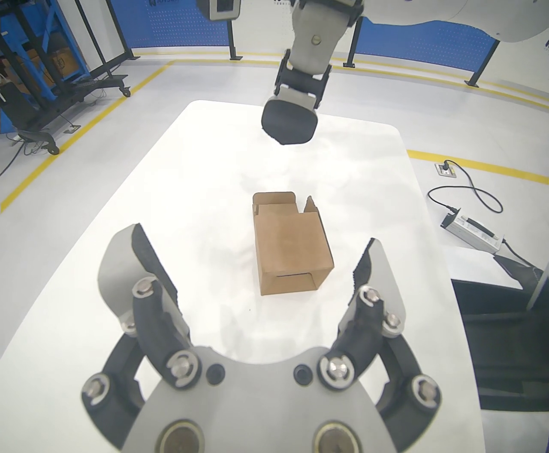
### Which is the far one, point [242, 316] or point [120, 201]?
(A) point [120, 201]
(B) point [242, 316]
A

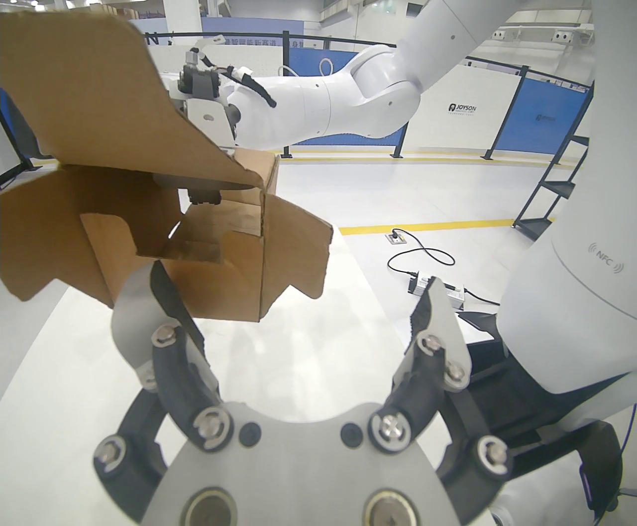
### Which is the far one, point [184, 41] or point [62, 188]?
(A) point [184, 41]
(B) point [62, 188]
A

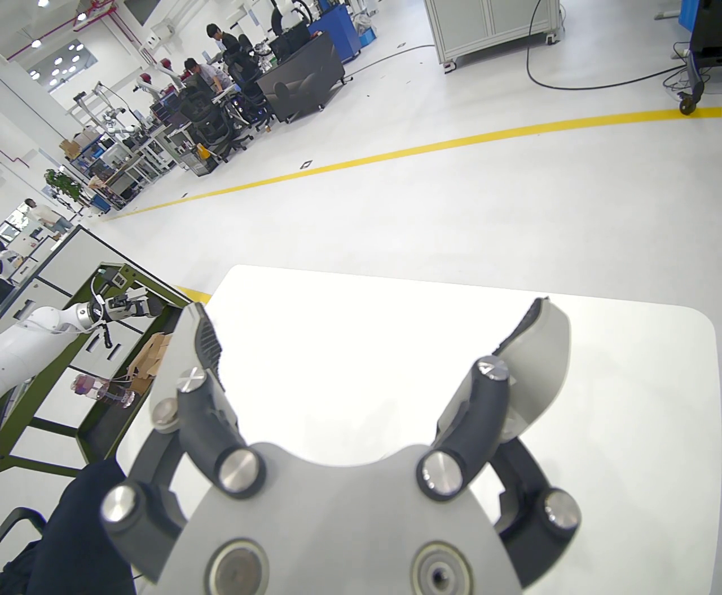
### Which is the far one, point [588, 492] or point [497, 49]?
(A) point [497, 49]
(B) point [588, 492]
A

